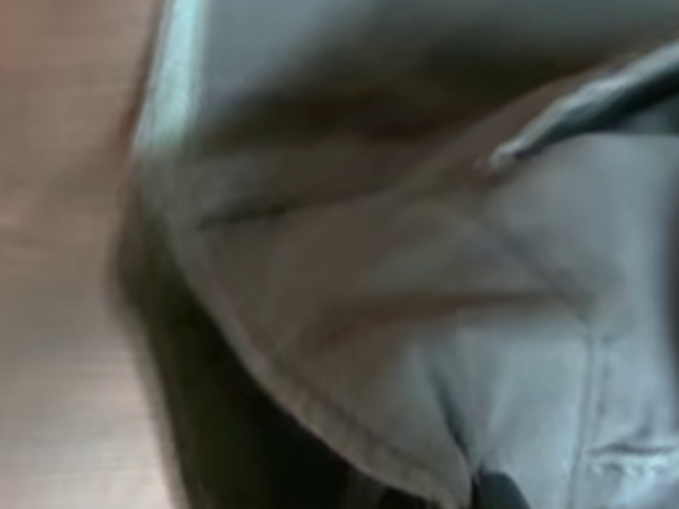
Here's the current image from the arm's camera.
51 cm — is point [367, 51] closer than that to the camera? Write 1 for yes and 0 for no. 1
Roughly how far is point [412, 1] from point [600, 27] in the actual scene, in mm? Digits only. 64
